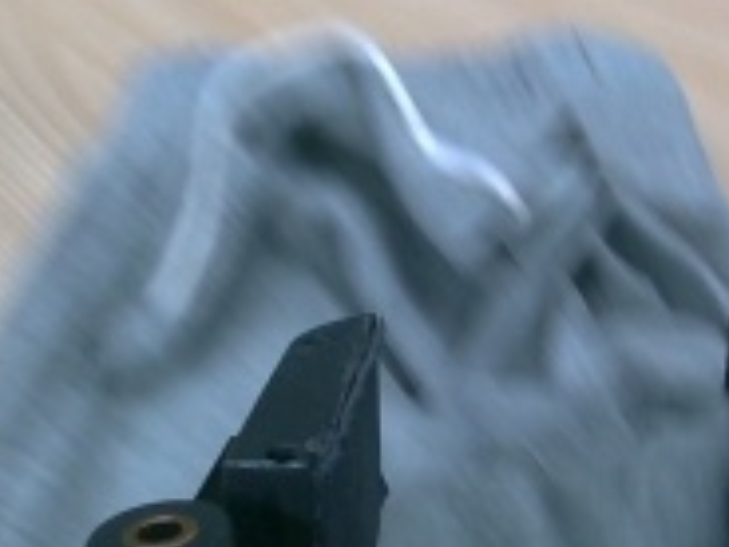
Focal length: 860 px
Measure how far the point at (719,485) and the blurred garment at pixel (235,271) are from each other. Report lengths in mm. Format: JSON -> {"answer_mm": 124}
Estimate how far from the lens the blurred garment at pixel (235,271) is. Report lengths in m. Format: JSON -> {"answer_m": 0.195}
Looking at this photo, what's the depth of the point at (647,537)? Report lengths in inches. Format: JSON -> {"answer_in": 5.3}
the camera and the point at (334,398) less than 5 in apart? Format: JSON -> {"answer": true}
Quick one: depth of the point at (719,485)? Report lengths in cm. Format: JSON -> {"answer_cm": 9.6}
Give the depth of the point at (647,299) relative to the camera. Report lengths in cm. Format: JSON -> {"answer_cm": 17.9}
